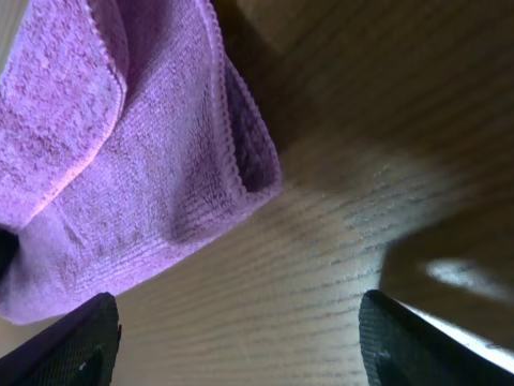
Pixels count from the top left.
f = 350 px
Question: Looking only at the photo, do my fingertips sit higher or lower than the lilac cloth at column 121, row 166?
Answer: Lower.

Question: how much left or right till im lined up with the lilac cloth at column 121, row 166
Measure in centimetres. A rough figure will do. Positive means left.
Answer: 5

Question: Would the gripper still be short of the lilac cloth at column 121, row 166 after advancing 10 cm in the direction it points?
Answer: Nope.

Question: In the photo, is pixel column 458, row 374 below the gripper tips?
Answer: Yep.

